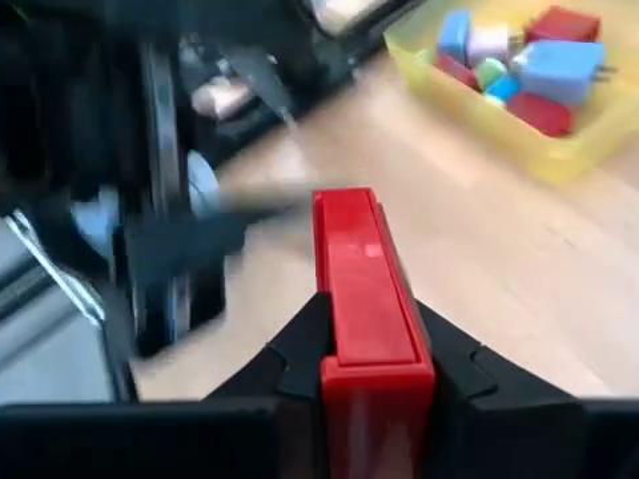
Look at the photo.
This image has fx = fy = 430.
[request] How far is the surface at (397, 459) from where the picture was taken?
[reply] About 0.075 metres.
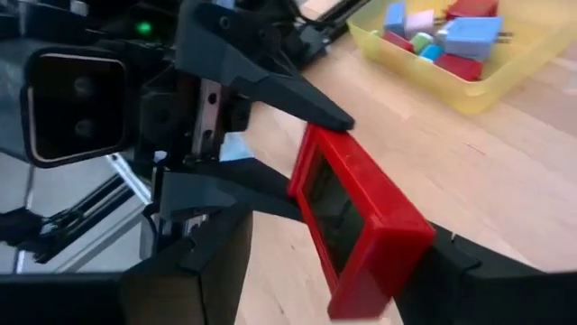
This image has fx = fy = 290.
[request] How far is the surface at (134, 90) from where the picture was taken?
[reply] About 0.144 metres.
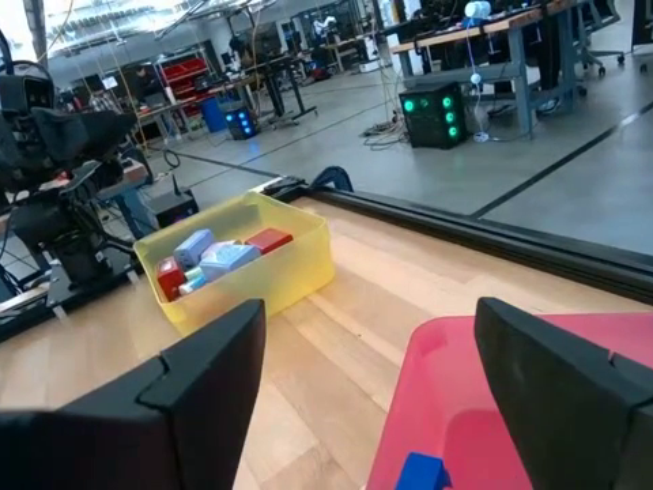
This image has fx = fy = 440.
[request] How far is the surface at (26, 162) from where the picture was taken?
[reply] About 0.463 metres.
